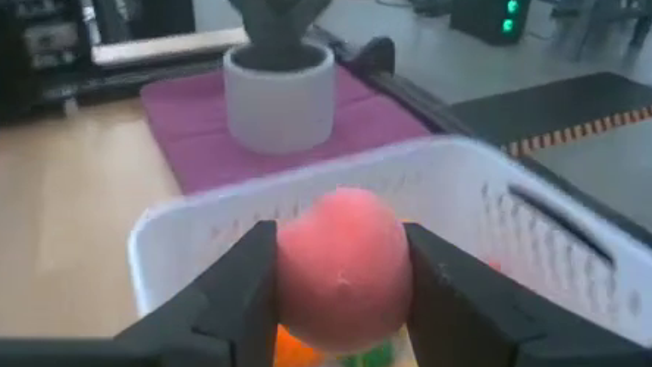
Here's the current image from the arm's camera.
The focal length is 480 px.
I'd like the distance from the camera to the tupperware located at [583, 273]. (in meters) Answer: 0.228 meters
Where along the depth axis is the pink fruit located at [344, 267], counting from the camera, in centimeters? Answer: 9.6 centimeters
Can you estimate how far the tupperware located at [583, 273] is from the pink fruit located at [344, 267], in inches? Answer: 7.0 inches
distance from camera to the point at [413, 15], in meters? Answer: 3.756 meters
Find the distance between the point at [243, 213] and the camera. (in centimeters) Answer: 24.3 centimeters
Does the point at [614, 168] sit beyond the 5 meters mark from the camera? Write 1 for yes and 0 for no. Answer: 0
